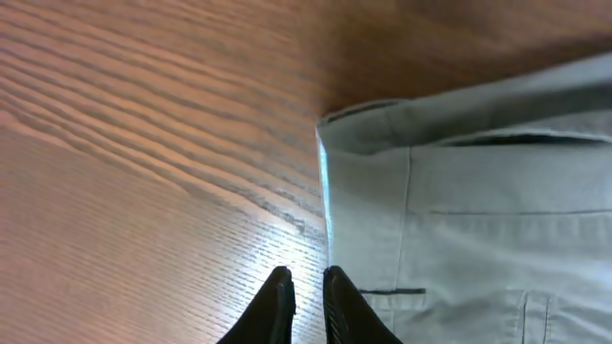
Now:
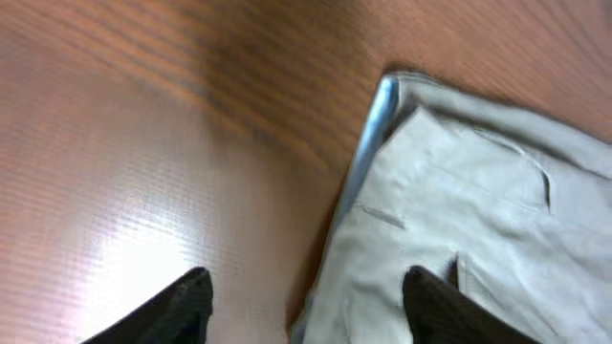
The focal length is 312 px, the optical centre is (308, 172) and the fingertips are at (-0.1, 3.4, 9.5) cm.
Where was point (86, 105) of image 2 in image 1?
[154, 213]
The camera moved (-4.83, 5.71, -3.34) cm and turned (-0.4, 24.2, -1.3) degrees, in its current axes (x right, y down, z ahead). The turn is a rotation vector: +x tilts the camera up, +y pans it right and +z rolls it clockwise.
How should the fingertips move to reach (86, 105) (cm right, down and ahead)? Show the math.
Same point in image 1: (154, 213)
Lens distortion: small
Without the rotation = (154, 213) rotated by (0.4, -24.2, 1.3) degrees = (-71, 220)
Disparity in x = -71 - 86 = -157 px
Pixels from centre = -71 - 308 = -379 px
Depth = (focal length * move right - pixels from centre * move ahead) / disparity = (312 * (-4.83) - (-379) * (-3.34)) / (-157) = (-1506.96 - 1265.86) / (-157) = -2772.82 / (-157) = 17.7 cm
Right of the camera ~ -12.8 cm
Down from the camera ~ -3.9 cm
From the fingertips = (right, down, depth) - fingertips = (-12.8, -3.9, 17.7) - (-0.1, 3.4, 9.5) = (-12.7, -7.3, 8.2) cm
Between the fingers? no
